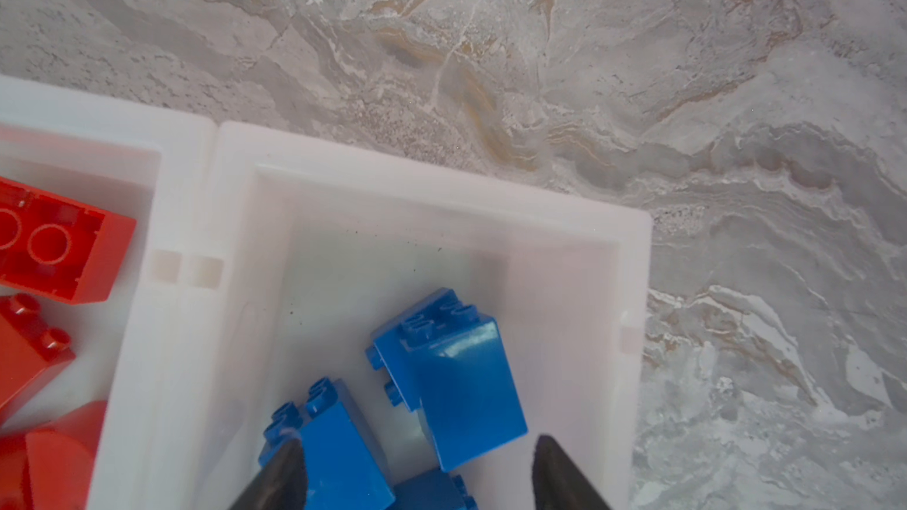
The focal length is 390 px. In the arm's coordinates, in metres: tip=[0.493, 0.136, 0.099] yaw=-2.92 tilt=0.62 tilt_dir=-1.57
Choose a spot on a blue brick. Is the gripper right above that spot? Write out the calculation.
Blue brick: at (349, 488)
Spot straight below the gripper: (385, 391)
Error right in the image ≈ -0.015 m
Error up in the image ≈ -0.025 m
Image right, in the arm's axes = (cos(yaw), sin(yaw)) = (cos(-2.92), sin(-2.92)) = (-0.976, -0.220)
Image up, in the arm's axes = (-sin(yaw), cos(yaw)) = (0.220, -0.976)
Move = error right * image right + error up * image up = -0.015 * (-0.976, -0.220) + (-0.025) * (0.220, -0.976) = (0.009, 0.028) m
Target = tip + move = (0.493, 0.136) + (0.009, 0.028) = (0.502, 0.164) m
Distance to move = sqrt(0.009^2 + 0.028^2) = 0.029 m
Lined up (within 0.02 m)? 0.029 >= 0.02, so no
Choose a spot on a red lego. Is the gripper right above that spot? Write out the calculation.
Red lego: at (18, 236)
Spot straight below the gripper: (385, 391)
Error right in the image ≈ -0.128 m
Error up in the image ≈ 0.055 m
Image right, in the arm's axes = (cos(yaw), sin(yaw)) = (cos(-2.92), sin(-2.92)) = (-0.976, -0.220)
Image up, in the arm's axes = (-sin(yaw), cos(yaw)) = (0.220, -0.976)
Move = error right * image right + error up * image up = -0.128 * (-0.976, -0.220) + 0.055 * (0.220, -0.976) = (0.137, -0.026) m
Target = tip + move = (0.493, 0.136) + (0.137, -0.026) = (0.630, 0.110) m
Distance to move = sqrt(0.137^2 + (-0.026)^2) = 0.139 m
Lined up (within 0.02 m)? 0.139 >= 0.02, so no
